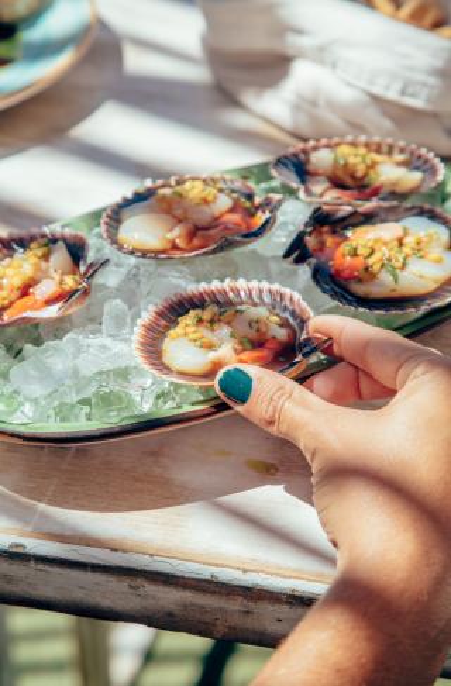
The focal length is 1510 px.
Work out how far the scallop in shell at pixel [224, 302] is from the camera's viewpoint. 26.5 inches
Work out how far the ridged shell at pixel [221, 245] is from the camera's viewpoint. 27.3 inches
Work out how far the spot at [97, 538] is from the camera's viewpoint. 24.1 inches
